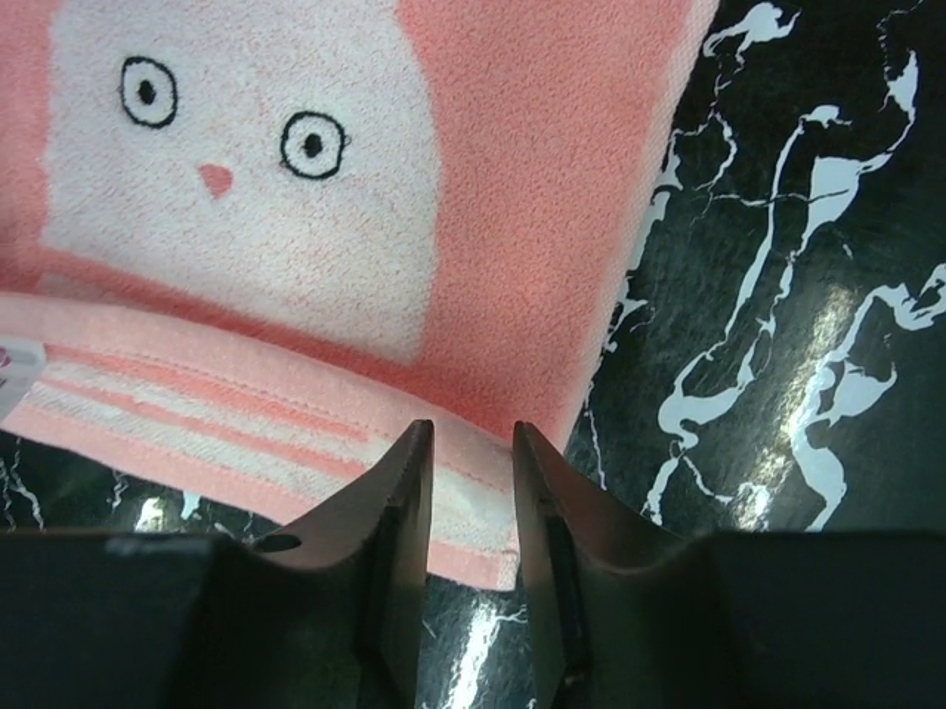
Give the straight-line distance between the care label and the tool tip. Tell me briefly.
Looks like 6 inches.
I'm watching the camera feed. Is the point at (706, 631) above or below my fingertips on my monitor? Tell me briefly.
In the picture, the point at (706, 631) is below the fingertips.
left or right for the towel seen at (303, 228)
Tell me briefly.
Left for the towel.
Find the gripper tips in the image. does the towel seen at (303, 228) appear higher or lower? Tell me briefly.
In the image, the towel seen at (303, 228) appears higher than the gripper tips.
